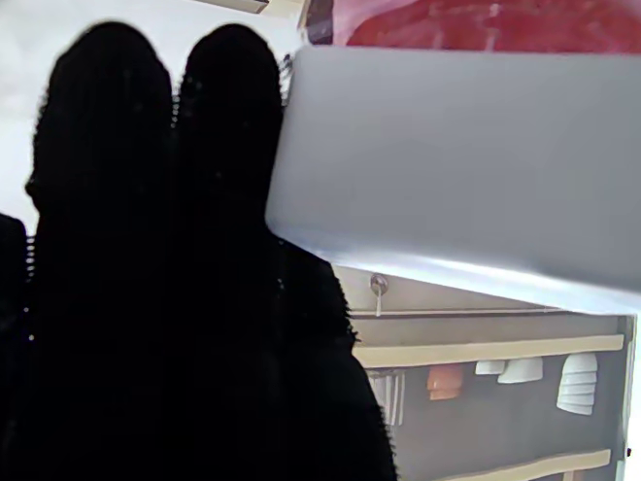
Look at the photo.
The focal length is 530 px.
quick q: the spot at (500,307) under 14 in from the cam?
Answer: No.
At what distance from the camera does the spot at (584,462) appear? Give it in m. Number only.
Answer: 1.062
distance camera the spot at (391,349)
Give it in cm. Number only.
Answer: 79.2
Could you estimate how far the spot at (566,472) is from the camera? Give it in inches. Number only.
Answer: 40.9
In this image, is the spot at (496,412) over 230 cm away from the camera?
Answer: No.
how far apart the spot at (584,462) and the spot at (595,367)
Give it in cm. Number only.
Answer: 16.7
